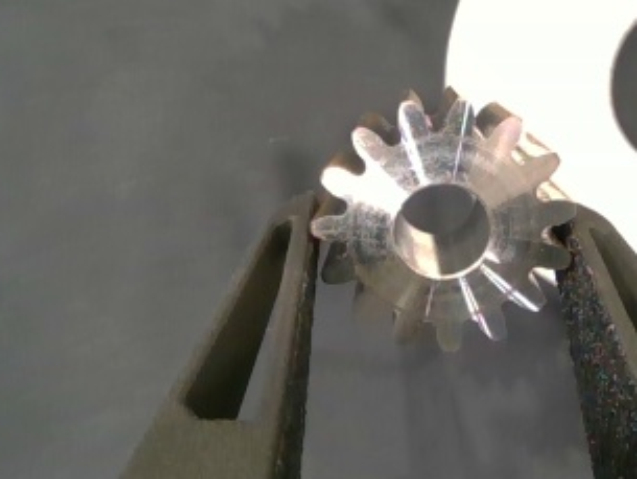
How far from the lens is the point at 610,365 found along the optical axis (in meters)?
0.089

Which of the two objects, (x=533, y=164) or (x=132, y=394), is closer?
(x=533, y=164)

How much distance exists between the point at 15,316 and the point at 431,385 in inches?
5.15

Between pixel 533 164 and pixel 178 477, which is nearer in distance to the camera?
pixel 178 477

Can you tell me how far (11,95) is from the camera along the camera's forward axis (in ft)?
0.686

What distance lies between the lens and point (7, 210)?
0.699 ft

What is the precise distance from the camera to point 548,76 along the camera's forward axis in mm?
195

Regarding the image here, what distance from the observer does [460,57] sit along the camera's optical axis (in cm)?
19.6

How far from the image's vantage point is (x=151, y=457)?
73 mm

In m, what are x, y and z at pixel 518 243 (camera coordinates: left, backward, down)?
(-0.033, -0.109, 0.001)

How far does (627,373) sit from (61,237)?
6.92 inches

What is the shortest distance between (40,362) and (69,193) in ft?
0.176

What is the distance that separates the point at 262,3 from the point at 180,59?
2.9 centimetres

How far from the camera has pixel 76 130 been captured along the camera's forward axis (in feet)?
0.686

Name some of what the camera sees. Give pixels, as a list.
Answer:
- smaller gear [439, 239]

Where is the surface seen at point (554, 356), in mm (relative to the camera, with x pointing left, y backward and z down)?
(-75, -210, 37)

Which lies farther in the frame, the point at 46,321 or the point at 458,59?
the point at 46,321

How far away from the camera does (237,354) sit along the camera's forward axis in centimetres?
9.1
